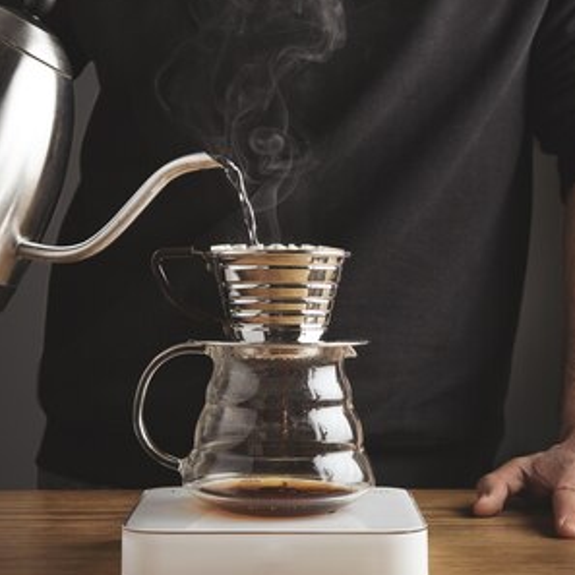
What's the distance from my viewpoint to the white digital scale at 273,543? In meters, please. about 1.08m
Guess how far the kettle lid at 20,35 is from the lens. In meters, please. about 1.27m
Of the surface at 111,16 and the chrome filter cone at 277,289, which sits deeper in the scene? the surface at 111,16
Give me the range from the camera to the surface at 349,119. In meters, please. about 1.62m
